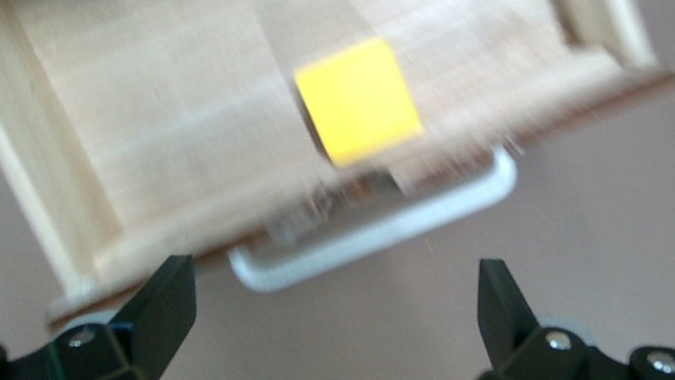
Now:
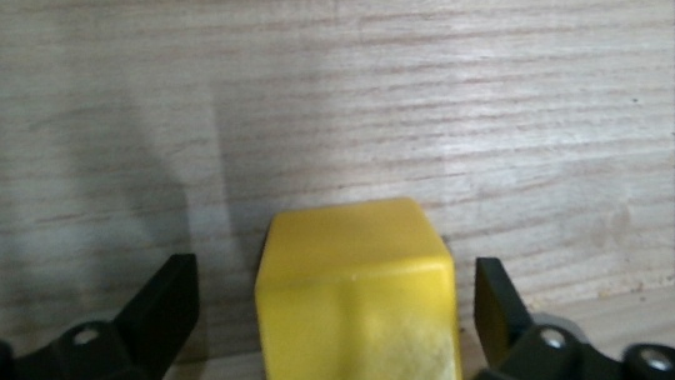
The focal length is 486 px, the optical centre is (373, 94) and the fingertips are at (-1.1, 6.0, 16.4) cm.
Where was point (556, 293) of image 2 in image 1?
[491, 79]
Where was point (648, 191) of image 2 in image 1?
[528, 0]
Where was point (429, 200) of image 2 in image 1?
[393, 42]
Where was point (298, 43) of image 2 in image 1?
out of view
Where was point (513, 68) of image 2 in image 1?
out of view
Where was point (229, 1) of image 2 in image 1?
out of view
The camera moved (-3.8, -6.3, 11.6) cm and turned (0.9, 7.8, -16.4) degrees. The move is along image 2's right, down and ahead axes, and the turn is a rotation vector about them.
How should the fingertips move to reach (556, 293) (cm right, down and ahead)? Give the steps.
Same point in image 1: (491, 79)
Lens distortion: small
Without the rotation = (491, 79) rotated by (-0.9, -7.8, 16.4) degrees = (422, 111)
Parallax in y = 111 - 293 = -182 px
Pixels from centre = 111 - 94 = 17 px
Depth = (focal length × move down - pixels from centre × move ahead) / parallax = (486 × (-6.3) - 17 × 11.6) / (-182) = (-3061.8 - 197.2) / (-182) = -3259 / (-182) = 17.9 cm
Right of the camera = (x - centre x) × depth / focal length = (556 - 373) × 17.9 / 486 = 6.7 cm
Down from the camera = (y - centre y) × depth / focal length = (293 - 94) × 17.9 / 486 = 7.3 cm
From the fingertips = (right, down, depth) - fingertips = (6.7, 7.3, 17.9) - (-1.1, 6.0, 16.4) = (7.8, 1.3, 1.5) cm
Would closing now pinch that exact spot? no
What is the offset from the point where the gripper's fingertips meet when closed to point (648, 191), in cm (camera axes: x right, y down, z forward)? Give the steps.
Same point in image 1: (528, 0)
Lens distortion: small
Without the rotation = (528, 0) rotated by (-0.9, -7.8, 16.4) degrees = (476, 48)
Parallax in x = 476 - 648 = -172 px
Pixels from centre = 476 - 373 = 103 px
Depth = (focal length × move right - pixels from centre × move ahead) / parallax = (486 × (-3.8) - 103 × 11.6) / (-172) = (-1846.8 - 1194.8) / (-172) = -3041.6 / (-172) = 17.7 cm
Right of the camera = (x - centre x) × depth / focal length = (648 - 373) × 17.7 / 486 = 10.0 cm
Down from the camera = (y - centre y) × depth / focal length = (191 - 94) × 17.7 / 486 = 3.5 cm
From the fingertips = (right, down, depth) - fingertips = (10.0, 3.5, 17.7) - (-1.1, 6.0, 16.4) = (11.1, -2.5, 1.3) cm
Would closing now pinch that exact spot? no
